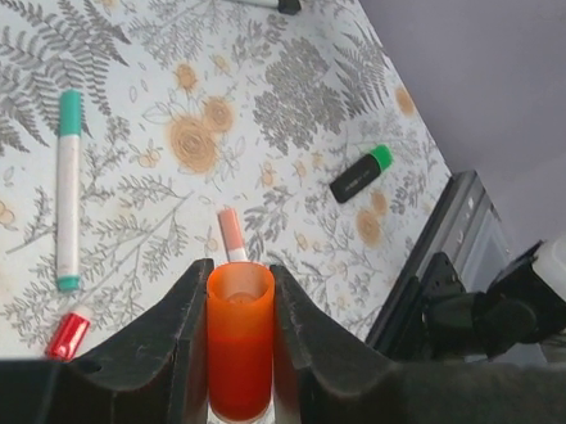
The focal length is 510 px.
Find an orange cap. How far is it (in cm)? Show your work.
Pixel: (243, 285)
Edge pixels: (240, 262), (240, 423)
Apparent size = 423 - 262 = 161 px
Actual size: about 3.9 cm
Distance from the camera = focal length * actual size / apparent size = 510 * 3.9 / 161 = 12.4 cm
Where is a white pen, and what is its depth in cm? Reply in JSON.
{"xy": [68, 279], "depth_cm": 28.0}
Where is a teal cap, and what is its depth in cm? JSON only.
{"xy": [71, 98], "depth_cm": 31.1}
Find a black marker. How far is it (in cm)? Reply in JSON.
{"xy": [367, 168], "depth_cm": 51.0}
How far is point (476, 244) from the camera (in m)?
0.675
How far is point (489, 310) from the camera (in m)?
0.458
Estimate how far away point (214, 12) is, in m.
0.435
